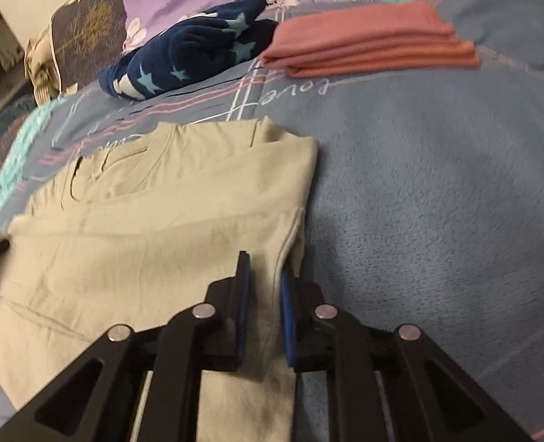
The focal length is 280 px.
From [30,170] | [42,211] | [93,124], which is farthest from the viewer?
[30,170]

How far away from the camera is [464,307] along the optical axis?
97mm

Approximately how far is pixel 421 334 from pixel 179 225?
147 mm

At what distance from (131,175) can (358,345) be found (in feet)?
0.801

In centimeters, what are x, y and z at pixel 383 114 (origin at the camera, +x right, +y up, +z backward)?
(8.2, 7.5, -17.7)

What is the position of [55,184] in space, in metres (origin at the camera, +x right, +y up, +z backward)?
(-0.312, 0.042, -0.303)

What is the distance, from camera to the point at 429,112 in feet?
0.532

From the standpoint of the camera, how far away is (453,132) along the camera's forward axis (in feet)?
0.478

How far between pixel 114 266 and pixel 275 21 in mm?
438

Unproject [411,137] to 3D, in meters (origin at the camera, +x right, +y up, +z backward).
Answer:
(0.093, 0.052, -0.157)

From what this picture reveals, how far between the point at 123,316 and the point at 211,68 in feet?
1.016

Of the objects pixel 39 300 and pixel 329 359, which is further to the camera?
pixel 39 300

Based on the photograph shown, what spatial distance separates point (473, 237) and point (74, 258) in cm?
28.0

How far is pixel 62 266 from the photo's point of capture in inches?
7.45

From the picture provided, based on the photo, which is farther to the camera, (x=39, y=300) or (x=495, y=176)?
(x=39, y=300)

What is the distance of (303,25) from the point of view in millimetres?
240

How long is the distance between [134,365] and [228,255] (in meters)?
0.084

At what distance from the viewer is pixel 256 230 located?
14.4 centimetres

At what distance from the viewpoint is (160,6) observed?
0.703 meters

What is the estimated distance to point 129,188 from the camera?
227 millimetres

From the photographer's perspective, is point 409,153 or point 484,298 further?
point 409,153

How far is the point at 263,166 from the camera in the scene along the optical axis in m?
0.175

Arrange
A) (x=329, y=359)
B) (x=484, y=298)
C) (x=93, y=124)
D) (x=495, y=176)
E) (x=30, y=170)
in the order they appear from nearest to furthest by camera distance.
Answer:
1. (x=329, y=359)
2. (x=484, y=298)
3. (x=495, y=176)
4. (x=93, y=124)
5. (x=30, y=170)
